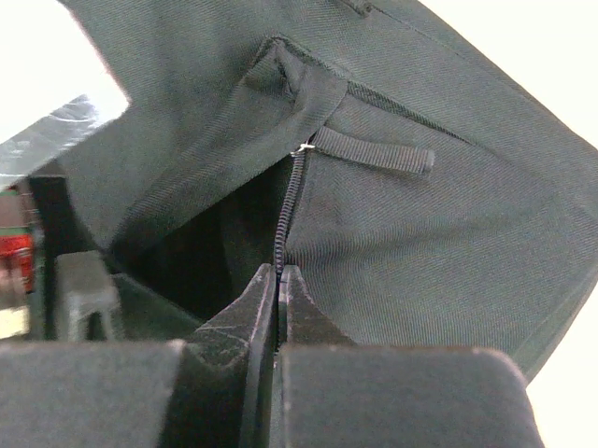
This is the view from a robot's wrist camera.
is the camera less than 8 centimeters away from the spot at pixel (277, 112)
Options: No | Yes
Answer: No
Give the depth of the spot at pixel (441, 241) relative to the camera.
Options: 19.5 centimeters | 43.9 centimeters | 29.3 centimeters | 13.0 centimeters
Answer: 19.5 centimeters
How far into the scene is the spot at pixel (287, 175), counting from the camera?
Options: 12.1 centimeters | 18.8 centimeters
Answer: 18.8 centimeters
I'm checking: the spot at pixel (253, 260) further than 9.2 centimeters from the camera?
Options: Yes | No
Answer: Yes
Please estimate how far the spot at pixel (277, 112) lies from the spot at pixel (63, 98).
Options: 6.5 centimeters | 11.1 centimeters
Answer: 11.1 centimeters
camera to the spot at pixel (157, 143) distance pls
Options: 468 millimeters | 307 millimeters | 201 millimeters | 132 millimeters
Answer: 201 millimeters
